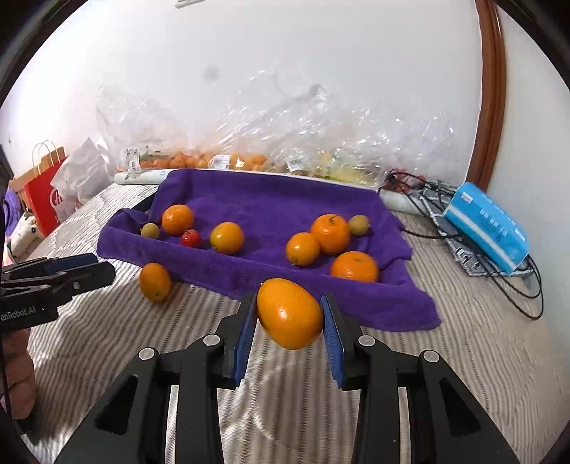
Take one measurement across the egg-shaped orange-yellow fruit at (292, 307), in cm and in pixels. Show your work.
Actual span ~ 2.9 cm
Edges: (267, 333), (308, 292)
Apparent span = sqrt((308 - 267)**2 + (333 - 292)**2) = 58 px
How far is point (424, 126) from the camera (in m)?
0.357
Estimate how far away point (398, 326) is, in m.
0.161
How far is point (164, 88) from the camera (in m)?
0.394
